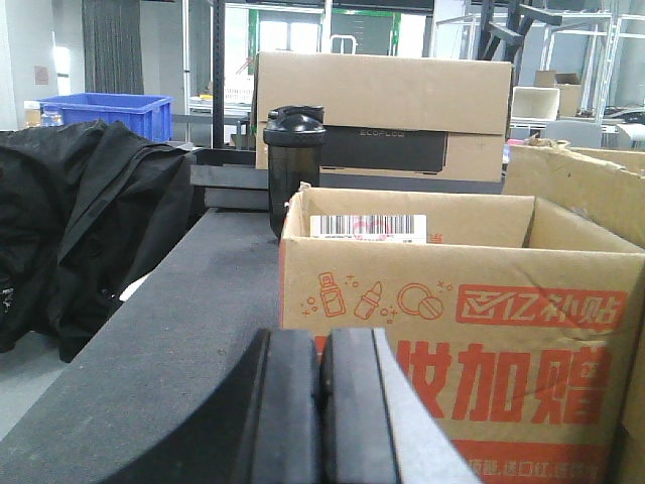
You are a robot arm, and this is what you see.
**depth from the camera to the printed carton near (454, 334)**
26.5 centimeters

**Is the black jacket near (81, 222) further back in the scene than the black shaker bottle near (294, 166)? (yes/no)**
Yes

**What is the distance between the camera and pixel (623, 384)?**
26.7 centimeters

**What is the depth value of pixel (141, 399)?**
38.2 centimeters

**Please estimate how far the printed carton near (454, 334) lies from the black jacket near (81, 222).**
96.2 centimeters

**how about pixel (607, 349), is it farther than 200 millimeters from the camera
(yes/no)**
Yes

